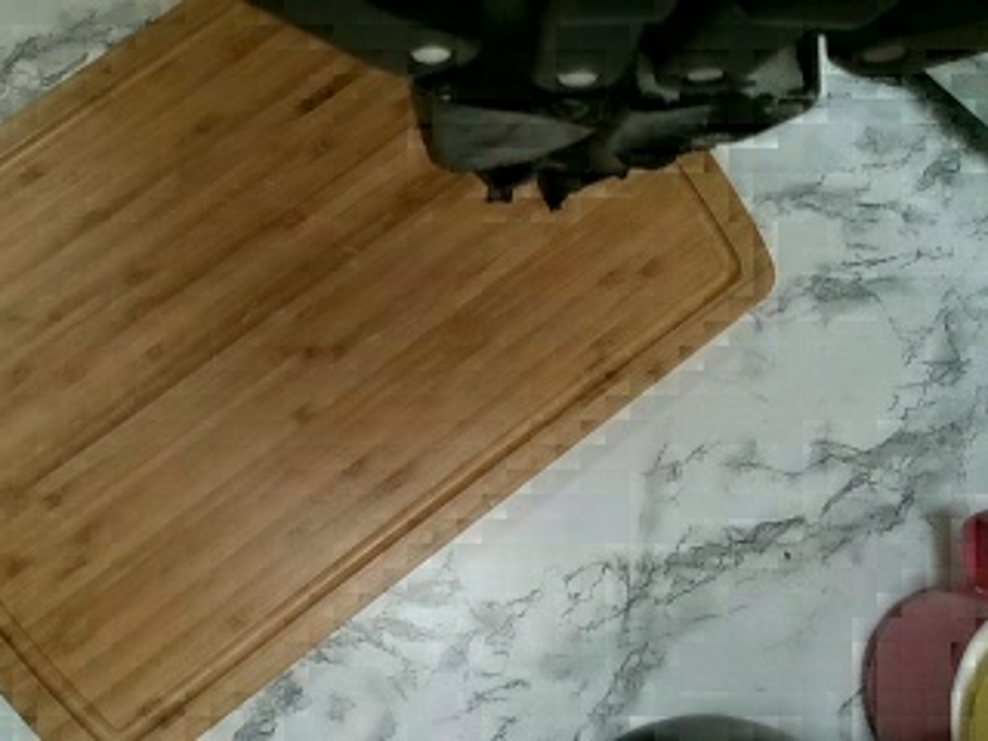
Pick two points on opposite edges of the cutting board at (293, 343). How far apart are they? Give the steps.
Actual span ≈ 29.2 cm
Edges: (87, 68), (439, 538)
Span in pixels = sqrt((439 - 87)^2 + (538 - 68)^2) = 587 px
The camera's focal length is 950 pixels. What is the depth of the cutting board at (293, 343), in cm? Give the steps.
Depth = focal length * actual span / span in pixels = 950 * 29.2 / 587 = 47.3 cm
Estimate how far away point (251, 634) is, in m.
0.439
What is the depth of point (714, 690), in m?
0.449
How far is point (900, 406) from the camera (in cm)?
46.5
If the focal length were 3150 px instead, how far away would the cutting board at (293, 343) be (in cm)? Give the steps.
Depth = focal length * actual span / span in pixels = 3150 * 29.2 / 587 = 156.7 cm
